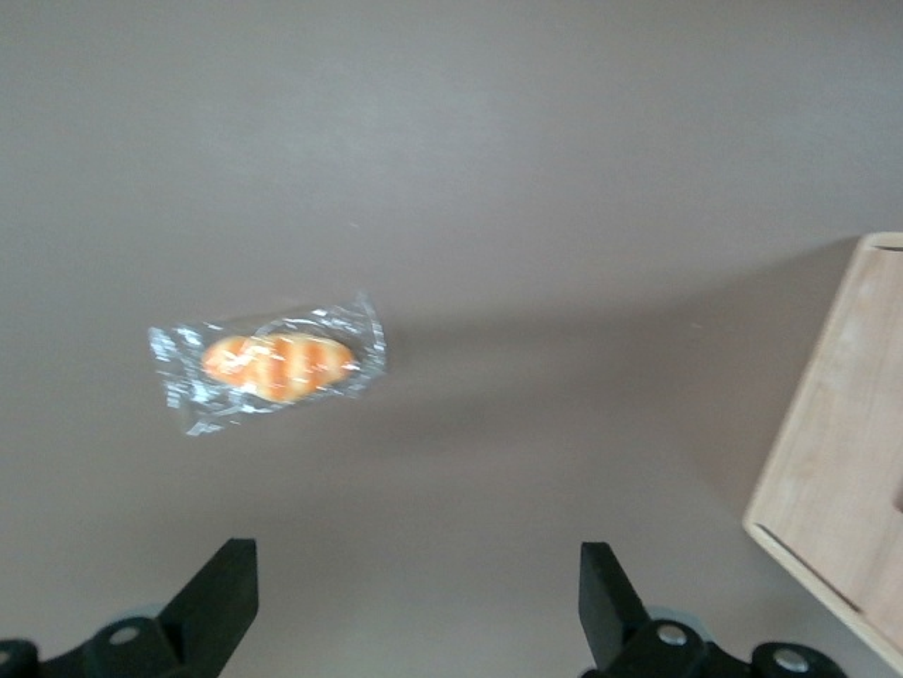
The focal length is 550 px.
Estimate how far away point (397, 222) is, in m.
0.50
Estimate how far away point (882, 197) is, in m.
0.54
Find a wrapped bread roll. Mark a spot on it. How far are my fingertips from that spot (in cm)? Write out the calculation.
Where the fingertips would meet: at (414, 522), depth ≈ 16.3 cm
Wrapped bread roll: at (268, 366), depth ≈ 48.0 cm
Ahead = object depth − fingertip depth = 48.0 − 16.3 = 31.7 cm
Right of the fingertips ≈ -15.2 cm
Down from the fingertips ≈ -3.5 cm
Straight-line distance = √(ahead² + right² + down²) = √(31.7² + (-15.2)² + (-3.5)²) = 35.3 cm
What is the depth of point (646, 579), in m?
0.61
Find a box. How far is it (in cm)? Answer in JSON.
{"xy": [841, 454], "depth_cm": 51.0}
